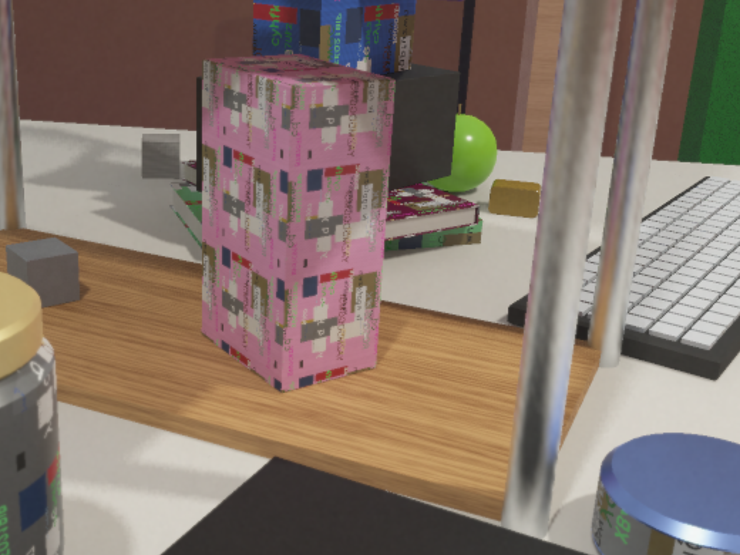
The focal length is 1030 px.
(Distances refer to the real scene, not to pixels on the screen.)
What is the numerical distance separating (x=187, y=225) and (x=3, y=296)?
19.30 inches

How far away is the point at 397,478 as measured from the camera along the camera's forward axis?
1.484 ft

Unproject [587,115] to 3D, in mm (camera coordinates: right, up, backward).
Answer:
(77, 57, -366)

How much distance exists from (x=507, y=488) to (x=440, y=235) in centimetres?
37.5

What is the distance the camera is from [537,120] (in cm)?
214.6

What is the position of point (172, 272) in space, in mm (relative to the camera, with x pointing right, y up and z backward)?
(-129, 3, -669)

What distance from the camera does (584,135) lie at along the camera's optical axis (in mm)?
368

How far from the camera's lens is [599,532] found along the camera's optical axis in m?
0.42

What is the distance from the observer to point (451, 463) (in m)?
0.46

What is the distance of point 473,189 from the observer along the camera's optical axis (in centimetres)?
94.8

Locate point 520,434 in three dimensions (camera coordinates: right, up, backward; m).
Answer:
(0.060, -0.063, -0.414)

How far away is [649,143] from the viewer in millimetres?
551

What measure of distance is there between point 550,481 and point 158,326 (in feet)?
0.86

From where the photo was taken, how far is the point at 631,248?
0.57 metres

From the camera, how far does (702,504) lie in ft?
1.30
